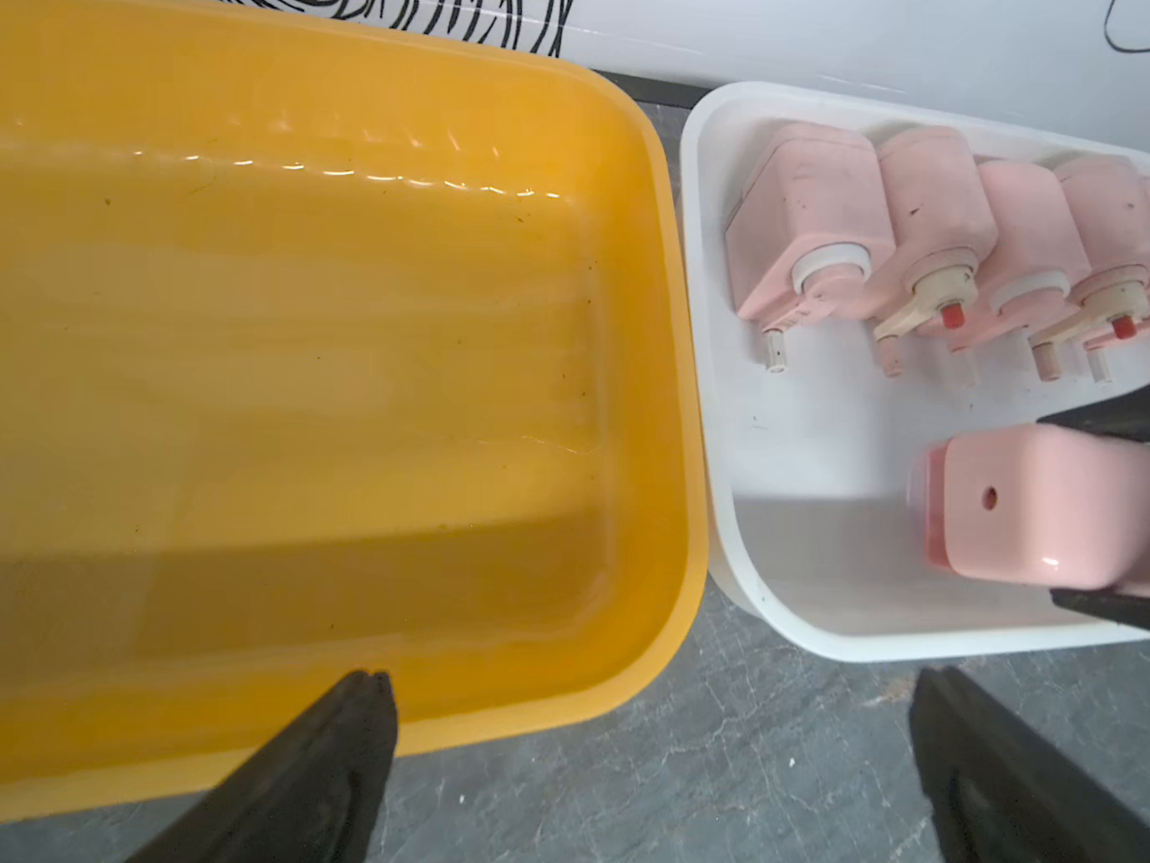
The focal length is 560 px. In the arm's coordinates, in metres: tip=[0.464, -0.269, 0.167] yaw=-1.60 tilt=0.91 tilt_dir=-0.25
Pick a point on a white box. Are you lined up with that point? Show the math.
White box: pixel (893, 637)
Where the gripper would land if it went straight down: (563, 663)
Gap right in the image ≈ 0.113 m
Gap up in the image ≈ 0.007 m
Image right, in the arm's axes = (cos(yaw), sin(yaw)) = (cos(-1.60), sin(-1.60)) = (-0.029, -1.000)
Image up, in the arm's axes = (-sin(yaw), cos(yaw)) = (1.000, -0.029)
Move = gap right * image right + gap up * image up = 0.113 * (-0.029, -1.000) + 0.007 * (1.000, -0.029) = (0.004, -0.113) m
New position = tip + move = (0.464, -0.269) + (0.004, -0.113) = (0.468, -0.382) m
Distance to move = sqrt(0.004^2 + (-0.113)^2) = 0.113 m
Lined up (within 0.02 m)? 0.113 >= 0.02, so no
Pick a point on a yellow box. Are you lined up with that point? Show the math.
Yellow box: pixel (242, 321)
Where the gripper would land if it went straight down: (563, 663)
Gap right in the image ≈ -0.143 m
Gap up in the image ≈ 0.128 m
Image right, in the arm's axes = (cos(yaw), sin(yaw)) = (cos(-1.60), sin(-1.60)) = (-0.029, -1.000)
Image up, in the arm's axes = (-sin(yaw), cos(yaw)) = (1.000, -0.029)
Move = gap right * image right + gap up * image up = -0.143 * (-0.029, -1.000) + 0.128 * (1.000, -0.029) = (0.132, 0.139) m
New position = tip + move = (0.464, -0.269) + (0.132, 0.139) = (0.596, -0.130) m
Distance to move = sqrt(0.132^2 + 0.139^2) = 0.192 m
Lined up (within 0.02 m)? 0.192 >= 0.02, so no
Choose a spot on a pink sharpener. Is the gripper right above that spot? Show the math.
Pink sharpener: pixel (1057, 508)
Where the gripper would land if it went straight down: (563, 663)
Gap right in the image ≈ 0.157 m
Gap up in the image ≈ 0.045 m
Image right, in the arm's axes = (cos(yaw), sin(yaw)) = (cos(-1.60), sin(-1.60)) = (-0.029, -1.000)
Image up, in the arm's axes = (-sin(yaw), cos(yaw)) = (1.000, -0.029)
Move = gap right * image right + gap up * image up = 0.157 * (-0.029, -1.000) + 0.045 * (1.000, -0.029) = (0.040, -0.158) m
New position = tip + move = (0.464, -0.269) + (0.040, -0.158) = (0.504, -0.427) m
Distance to move = sqrt(0.040^2 + (-0.158)^2) = 0.163 m
Lined up (within 0.02 m)? 0.163 >= 0.02, so no
